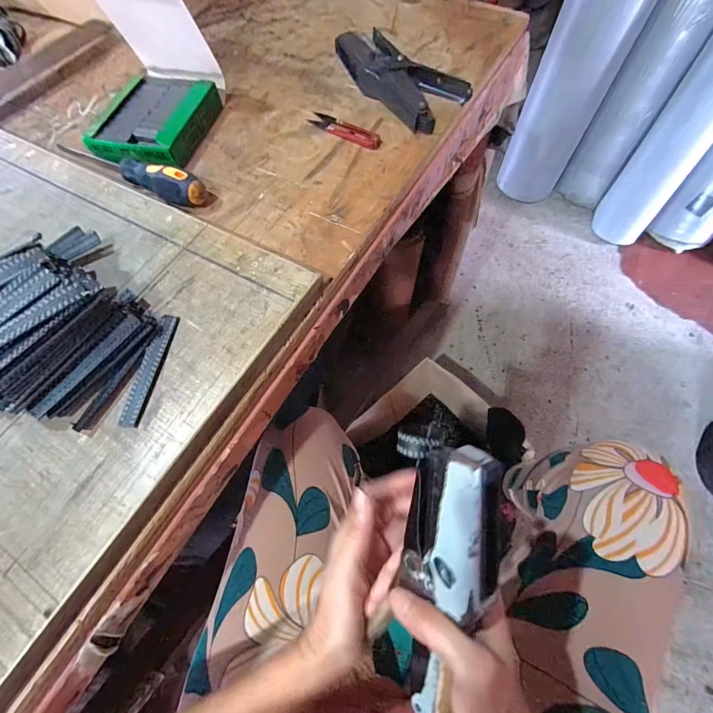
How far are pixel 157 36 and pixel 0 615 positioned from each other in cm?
56.7

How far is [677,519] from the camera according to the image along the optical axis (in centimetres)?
32.7

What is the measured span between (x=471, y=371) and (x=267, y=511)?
0.898m

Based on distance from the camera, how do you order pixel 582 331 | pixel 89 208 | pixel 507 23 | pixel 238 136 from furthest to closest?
pixel 582 331 → pixel 507 23 → pixel 238 136 → pixel 89 208

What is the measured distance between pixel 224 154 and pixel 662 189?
1442mm

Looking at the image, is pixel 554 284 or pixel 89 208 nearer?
pixel 89 208

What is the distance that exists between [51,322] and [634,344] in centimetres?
144.3

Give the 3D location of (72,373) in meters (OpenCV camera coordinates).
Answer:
(-0.204, 0.012, 0.260)

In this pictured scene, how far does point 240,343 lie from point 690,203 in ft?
5.395

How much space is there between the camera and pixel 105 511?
234mm

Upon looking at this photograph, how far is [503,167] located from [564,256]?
44.9 centimetres

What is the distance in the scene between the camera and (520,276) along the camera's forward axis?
1.316 m

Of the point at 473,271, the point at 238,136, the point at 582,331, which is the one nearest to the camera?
the point at 238,136

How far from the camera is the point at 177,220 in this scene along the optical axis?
0.350 m

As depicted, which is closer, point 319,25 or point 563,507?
point 563,507

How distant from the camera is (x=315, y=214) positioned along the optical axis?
37.4 centimetres

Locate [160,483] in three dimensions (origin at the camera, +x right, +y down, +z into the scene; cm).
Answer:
(-13.2, 8.6, 24.4)

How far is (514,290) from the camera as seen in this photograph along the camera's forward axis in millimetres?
1281

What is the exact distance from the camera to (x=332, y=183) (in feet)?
1.293

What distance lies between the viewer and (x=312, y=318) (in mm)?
329

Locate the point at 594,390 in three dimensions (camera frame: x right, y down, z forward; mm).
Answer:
(734, 105, 1118)

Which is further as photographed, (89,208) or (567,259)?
(567,259)

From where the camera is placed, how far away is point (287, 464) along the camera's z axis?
16.58 inches
